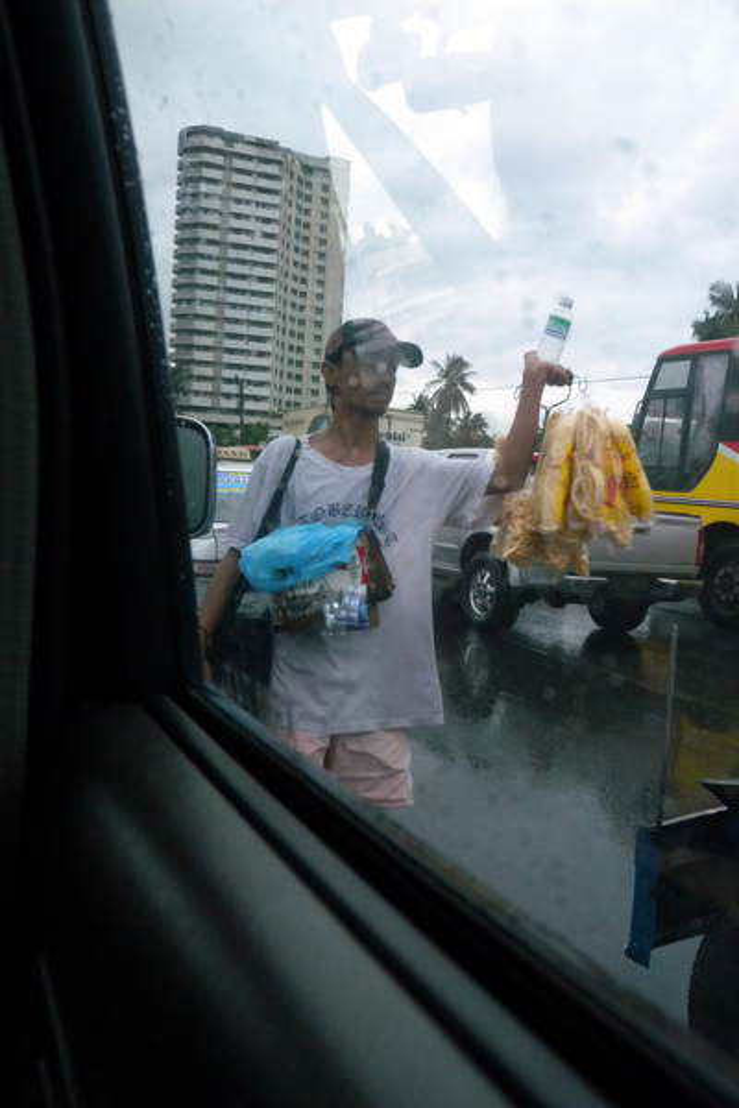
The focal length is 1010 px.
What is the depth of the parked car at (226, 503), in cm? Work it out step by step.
Endpoints: (252, 446), (197, 604)
Real size: about 40.2 cm
Apparent size = sqrt((252 - 197)^2 + (604 - 446)^2) = 167 px
Depth = focal length * real size / apparent size = 1010 * 40.2 / 167 = 243.1 cm
